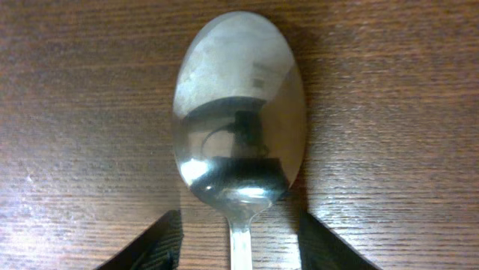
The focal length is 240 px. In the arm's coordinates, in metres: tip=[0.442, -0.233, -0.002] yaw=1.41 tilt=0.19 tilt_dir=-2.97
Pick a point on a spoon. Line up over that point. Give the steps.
Spoon: pixel (240, 107)
Spot straight below the gripper: (237, 219)
Gap right in the image ≈ 0.001 m
Gap up in the image ≈ 0.048 m
Image right, in the arm's axes = (cos(yaw), sin(yaw)) = (cos(1.41), sin(1.41)) = (0.160, 0.987)
Image up, in the arm's axes = (-sin(yaw), cos(yaw)) = (-0.987, 0.160)
Move = gap right · image right + gap up · image up = 0.001 · (0.160, 0.987) + 0.048 · (-0.987, 0.160) = (-0.047, 0.009) m
Goal = tip + move = (0.442, -0.233) + (-0.047, 0.009) = (0.395, -0.224) m
Distance to move = √((-0.047)² + 0.009²) = 0.048 m
Lined up before moving (within 0.02 m)? 0.048 ≥ 0.02, so no
